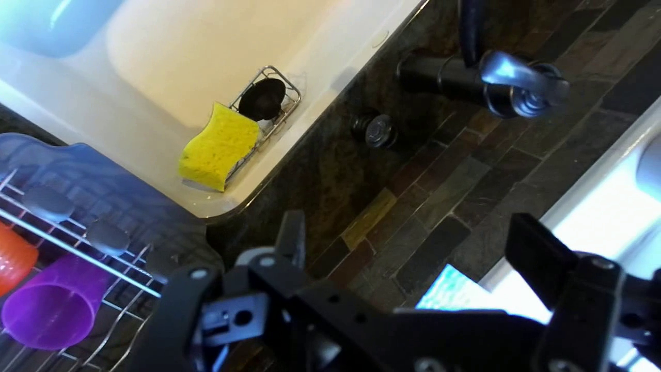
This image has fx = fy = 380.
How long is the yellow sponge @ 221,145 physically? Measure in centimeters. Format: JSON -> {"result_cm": 11.5}
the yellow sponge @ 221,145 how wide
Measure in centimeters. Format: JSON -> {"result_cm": 6.5}
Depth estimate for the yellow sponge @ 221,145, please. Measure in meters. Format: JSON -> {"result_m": 0.539}
